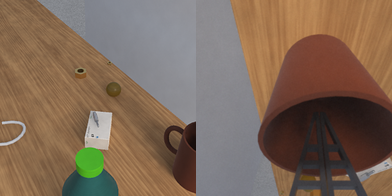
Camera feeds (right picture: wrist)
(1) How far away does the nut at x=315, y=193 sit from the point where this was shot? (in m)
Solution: 0.390 m
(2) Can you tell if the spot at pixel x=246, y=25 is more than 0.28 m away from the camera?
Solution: no
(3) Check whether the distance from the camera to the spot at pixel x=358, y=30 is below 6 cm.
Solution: no
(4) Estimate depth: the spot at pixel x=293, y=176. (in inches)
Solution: 13.7 in
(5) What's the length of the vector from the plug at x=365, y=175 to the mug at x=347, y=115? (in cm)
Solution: 17.9 cm
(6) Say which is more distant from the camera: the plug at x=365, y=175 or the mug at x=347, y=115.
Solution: the plug
